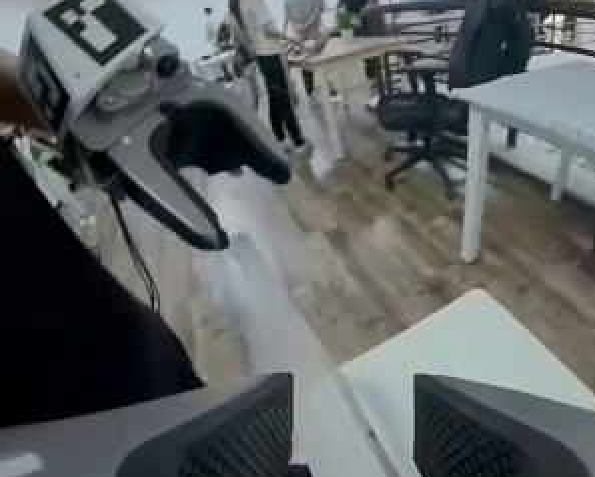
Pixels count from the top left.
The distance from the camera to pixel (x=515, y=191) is 1400mm.
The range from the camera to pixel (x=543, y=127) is 557mm.
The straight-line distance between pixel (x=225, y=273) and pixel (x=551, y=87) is 1601mm.
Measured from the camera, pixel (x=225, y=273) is 1568mm away.
